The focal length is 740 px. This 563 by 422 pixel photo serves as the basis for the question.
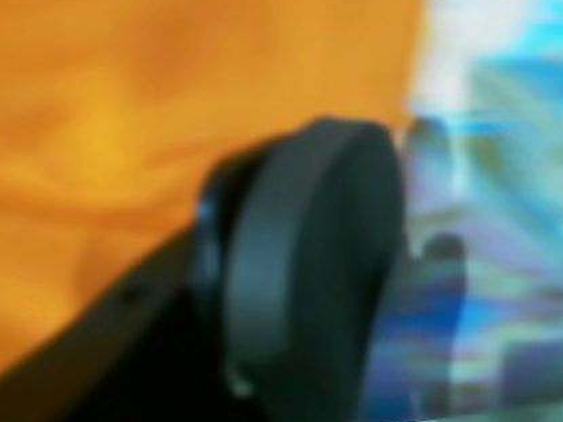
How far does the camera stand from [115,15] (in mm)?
199

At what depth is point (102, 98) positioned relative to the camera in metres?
0.199

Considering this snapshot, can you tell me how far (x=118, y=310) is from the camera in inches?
3.40

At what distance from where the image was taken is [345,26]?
0.632 feet

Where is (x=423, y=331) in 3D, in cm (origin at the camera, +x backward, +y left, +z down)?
(-18.8, -3.6, 3.1)

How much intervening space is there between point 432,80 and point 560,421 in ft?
0.315

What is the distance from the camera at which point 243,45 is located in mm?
195

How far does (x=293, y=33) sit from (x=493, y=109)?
0.054 m

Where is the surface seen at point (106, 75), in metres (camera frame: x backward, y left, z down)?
(-0.199, 0.040, -0.033)

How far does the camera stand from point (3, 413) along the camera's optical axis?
0.072m

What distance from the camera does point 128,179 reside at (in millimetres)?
197

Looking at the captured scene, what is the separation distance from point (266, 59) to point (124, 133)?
0.039 meters

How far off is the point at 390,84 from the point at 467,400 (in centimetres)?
8.4

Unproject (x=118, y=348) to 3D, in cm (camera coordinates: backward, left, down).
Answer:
(-7.8, 1.5, 1.3)

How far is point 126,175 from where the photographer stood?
19.7 centimetres

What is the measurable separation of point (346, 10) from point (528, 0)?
0.047m

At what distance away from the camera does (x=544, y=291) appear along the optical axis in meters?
0.184
